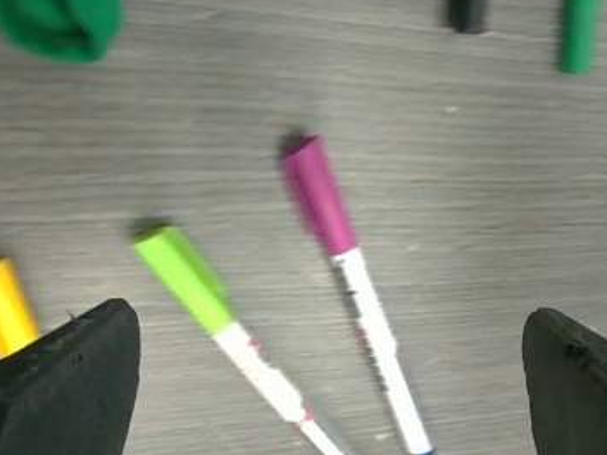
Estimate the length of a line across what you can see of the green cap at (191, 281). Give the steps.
Physical size ≈ 4.1 cm
Opposite edges: (151, 232), (228, 325)
Size in pixels = √((228 − 151)² + (325 − 232)²) = 121 px
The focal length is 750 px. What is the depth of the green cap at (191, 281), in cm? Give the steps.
Distance = focal length × physical size / size in pixels = 750 × 4.1 / 121 = 25.4 cm
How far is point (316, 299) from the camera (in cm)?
27.3
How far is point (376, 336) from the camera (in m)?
0.275
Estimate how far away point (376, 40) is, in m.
0.257
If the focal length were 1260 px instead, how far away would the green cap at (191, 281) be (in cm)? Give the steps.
Distance = focal length × physical size / size in pixels = 1260 × 4.1 / 121 = 42.7 cm
